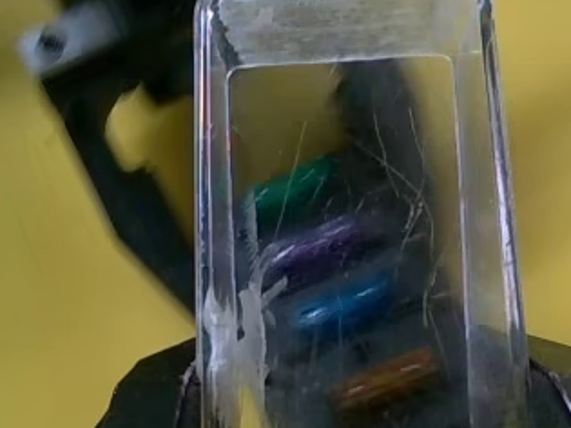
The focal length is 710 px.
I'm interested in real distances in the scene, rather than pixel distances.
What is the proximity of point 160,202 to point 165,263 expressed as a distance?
14mm

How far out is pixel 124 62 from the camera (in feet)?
0.50

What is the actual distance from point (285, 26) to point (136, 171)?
66mm

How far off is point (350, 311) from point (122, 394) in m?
0.04

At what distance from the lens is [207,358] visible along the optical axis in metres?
0.09

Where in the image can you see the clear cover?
[354, 352]

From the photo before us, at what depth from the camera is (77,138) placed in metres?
0.16

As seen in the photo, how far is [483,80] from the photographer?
0.10m

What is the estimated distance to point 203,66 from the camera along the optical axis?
0.11 m

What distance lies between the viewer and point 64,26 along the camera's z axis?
0.15 meters

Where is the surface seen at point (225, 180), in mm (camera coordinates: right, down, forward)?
(-9, -5, 107)

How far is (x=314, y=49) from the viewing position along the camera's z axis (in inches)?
4.25

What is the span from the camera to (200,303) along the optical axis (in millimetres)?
96

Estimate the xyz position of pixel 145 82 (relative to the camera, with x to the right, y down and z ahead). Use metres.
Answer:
(-0.033, -0.031, 0.174)

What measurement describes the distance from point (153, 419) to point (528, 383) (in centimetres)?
4.3
